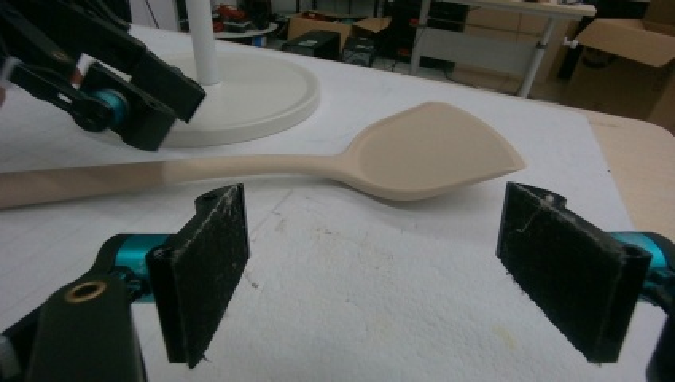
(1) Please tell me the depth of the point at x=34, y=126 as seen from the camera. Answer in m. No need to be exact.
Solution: About 0.26 m
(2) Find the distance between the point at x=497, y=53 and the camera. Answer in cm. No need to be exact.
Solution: About 168 cm
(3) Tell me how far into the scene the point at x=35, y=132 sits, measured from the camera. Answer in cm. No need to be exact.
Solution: About 25 cm
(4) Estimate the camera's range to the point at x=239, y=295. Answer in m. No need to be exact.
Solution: About 0.15 m
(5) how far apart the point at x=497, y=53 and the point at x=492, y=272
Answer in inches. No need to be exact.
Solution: About 71 in
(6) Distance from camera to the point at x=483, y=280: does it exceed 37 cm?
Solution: No
